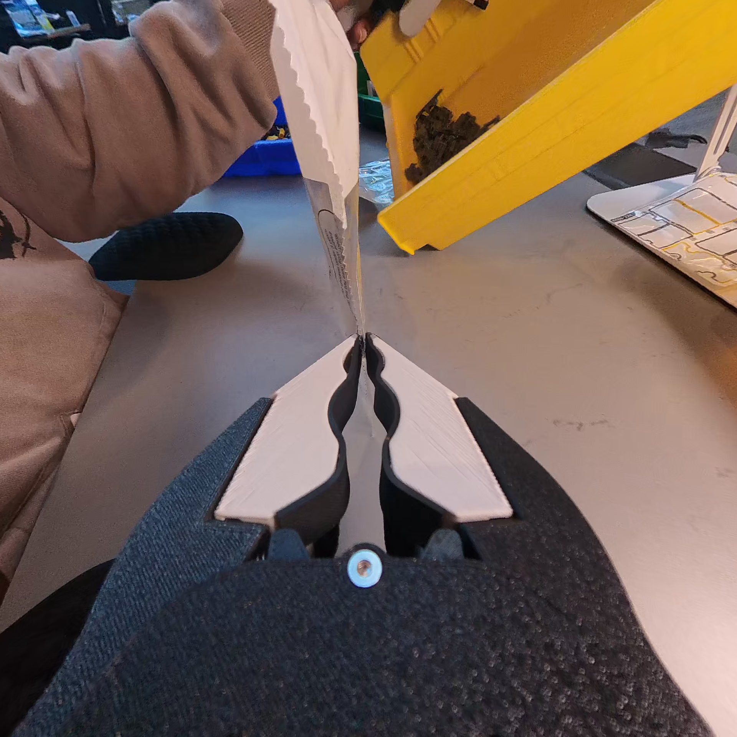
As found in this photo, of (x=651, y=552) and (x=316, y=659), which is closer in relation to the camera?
(x=316, y=659)

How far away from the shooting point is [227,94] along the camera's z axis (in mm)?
282

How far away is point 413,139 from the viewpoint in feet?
1.168

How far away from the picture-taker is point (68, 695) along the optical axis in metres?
0.042

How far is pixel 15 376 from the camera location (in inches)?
8.06

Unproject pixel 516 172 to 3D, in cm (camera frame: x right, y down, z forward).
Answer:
(11.4, -15.1, 23.9)

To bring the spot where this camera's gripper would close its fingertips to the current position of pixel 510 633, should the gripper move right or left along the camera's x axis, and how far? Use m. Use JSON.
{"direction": "right", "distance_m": 0.020}

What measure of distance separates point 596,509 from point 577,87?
251mm

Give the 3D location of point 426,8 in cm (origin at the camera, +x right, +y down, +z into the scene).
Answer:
(5.3, -33.1, 28.4)

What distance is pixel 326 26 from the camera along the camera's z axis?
9.3 cm

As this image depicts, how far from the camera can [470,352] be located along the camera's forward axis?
0.246m

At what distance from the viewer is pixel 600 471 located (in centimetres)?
18.1

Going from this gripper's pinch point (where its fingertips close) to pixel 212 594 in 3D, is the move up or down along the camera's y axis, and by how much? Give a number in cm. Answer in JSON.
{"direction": "down", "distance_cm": 5.0}

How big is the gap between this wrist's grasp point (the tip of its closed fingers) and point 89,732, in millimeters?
134

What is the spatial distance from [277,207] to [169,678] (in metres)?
0.497

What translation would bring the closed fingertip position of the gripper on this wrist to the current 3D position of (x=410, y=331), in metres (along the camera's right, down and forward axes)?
(0.036, -0.018, 0.115)

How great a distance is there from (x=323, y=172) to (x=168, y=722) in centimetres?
12.1

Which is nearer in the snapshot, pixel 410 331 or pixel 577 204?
pixel 410 331

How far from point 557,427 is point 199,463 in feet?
0.677

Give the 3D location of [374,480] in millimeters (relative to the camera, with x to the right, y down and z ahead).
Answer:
(4, 70, 192)

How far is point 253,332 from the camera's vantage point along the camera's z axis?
28.7cm

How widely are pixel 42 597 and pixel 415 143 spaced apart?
48.5 cm

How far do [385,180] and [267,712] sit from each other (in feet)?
1.711

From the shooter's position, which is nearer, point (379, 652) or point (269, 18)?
point (379, 652)

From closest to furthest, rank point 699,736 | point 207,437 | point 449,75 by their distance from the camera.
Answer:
point 699,736
point 207,437
point 449,75

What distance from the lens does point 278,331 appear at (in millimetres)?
285

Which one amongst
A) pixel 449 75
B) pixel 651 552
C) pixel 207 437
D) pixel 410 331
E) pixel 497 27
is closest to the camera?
pixel 651 552
